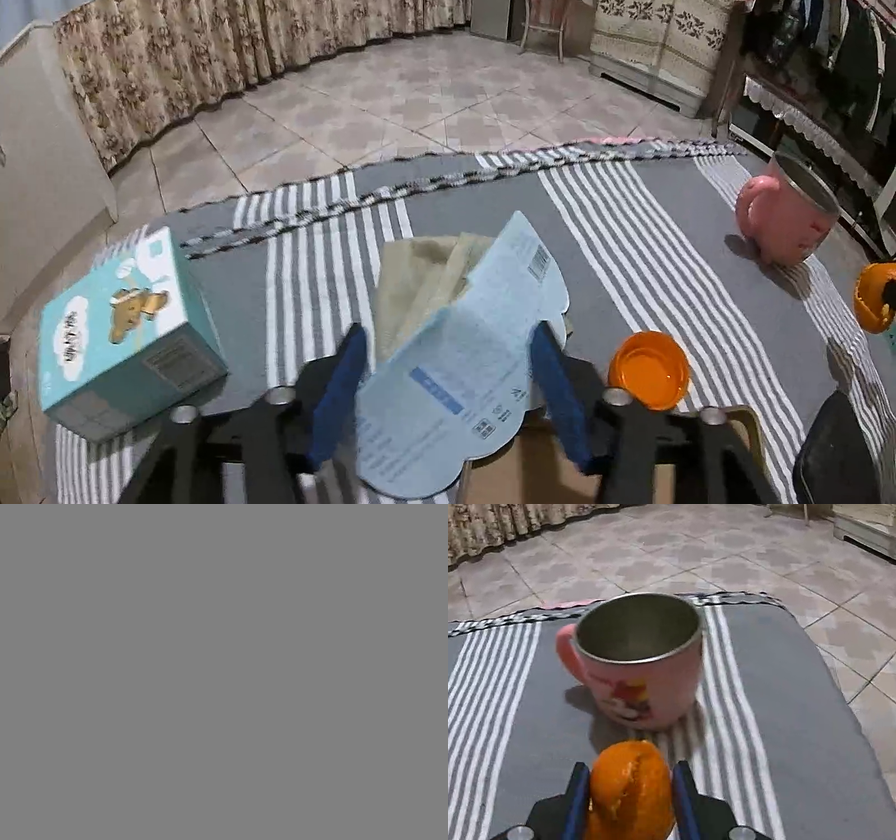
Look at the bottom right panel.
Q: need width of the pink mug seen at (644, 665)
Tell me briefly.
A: Around 3.1 in, I'd say.
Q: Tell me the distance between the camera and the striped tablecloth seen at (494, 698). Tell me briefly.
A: Roughly 10.8 in.
